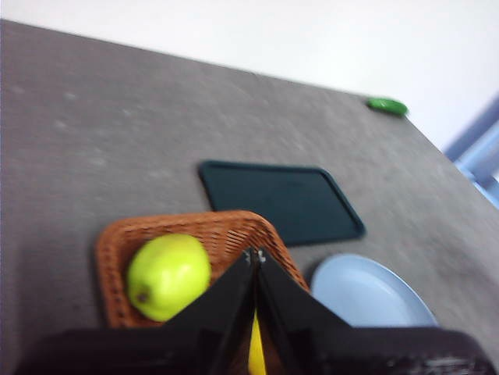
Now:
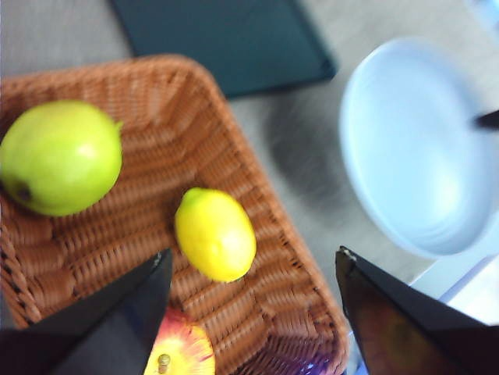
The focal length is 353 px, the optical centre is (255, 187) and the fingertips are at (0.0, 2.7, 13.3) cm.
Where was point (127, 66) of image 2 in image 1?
[213, 215]
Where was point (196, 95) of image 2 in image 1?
[261, 236]
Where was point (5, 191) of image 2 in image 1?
[128, 296]
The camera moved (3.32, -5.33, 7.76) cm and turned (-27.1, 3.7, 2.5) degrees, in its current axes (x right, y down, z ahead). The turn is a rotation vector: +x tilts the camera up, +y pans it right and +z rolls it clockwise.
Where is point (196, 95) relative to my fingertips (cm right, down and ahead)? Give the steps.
Match in image 1: (261, 236)
Lens distortion: small
With the camera's turn undone = (261, 236) rotated by (27.1, -3.7, -2.5) degrees = (236, 64)
Parallax in x = 236 - 196 = 40 px
Pixels from centre = 236 - 255 = -19 px
Depth = (focal length × move right - pixels from centre × move ahead) / parallax = (353 × 3.32 - (-19) × 7.76) / 40 = (1171.96 - (-147.44)) / 40 = 1319.4 / 40 = 33.0 cm
Right of the camera = (x - centre x) × depth / focal length = (196 - 255) × 33.0 / 353 = -5.5 cm
Down from the camera = (y - centre y) × depth / focal length = (95 - 187) × 33.0 / 353 = -8.6 cm
Offset = (right, down, depth) - fingertips = (-5.5, -8.6, 33.0) - (0.0, 2.7, 13.3) = (-5.5, -11.3, 19.7) cm
Between the fingers? no
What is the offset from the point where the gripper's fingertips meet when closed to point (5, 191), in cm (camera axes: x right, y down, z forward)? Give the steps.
Match in image 1: (128, 296)
Lens distortion: small
With the camera's turn undone = (128, 296) rotated by (27.1, -3.7, -2.5) degrees = (107, 132)
Parallax in x = 107 - 5 = 102 px
Pixels from centre = 107 - 255 = -148 px
Depth = (focal length × move right - pixels from centre × move ahead) / parallax = (353 × 3.32 - (-148) × 7.76) / 102 = (1171.96 - (-1148.48)) / 102 = 2320.44 / 102 = 22.7 cm
Right of the camera = (x - centre x) × depth / focal length = (5 - 255) × 22.7 / 353 = -16.1 cm
Down from the camera = (y - centre y) × depth / focal length = (191 - 187) × 22.7 / 353 = 0.3 cm
Offset = (right, down, depth) - fingertips = (-16.1, 0.3, 22.7) - (0.0, 2.7, 13.3) = (-16.1, -2.4, 9.4) cm
Between the fingers? no
